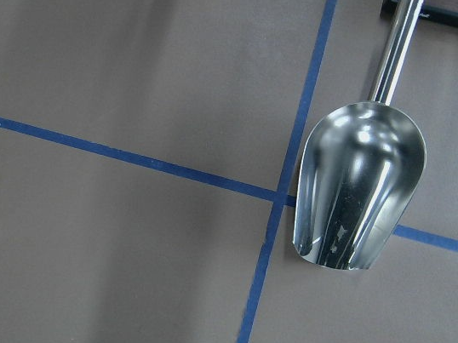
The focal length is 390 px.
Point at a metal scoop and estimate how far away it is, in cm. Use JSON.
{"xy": [364, 156], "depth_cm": 33.4}
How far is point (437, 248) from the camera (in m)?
0.35
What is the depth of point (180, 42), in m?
0.39
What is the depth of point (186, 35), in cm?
39.2
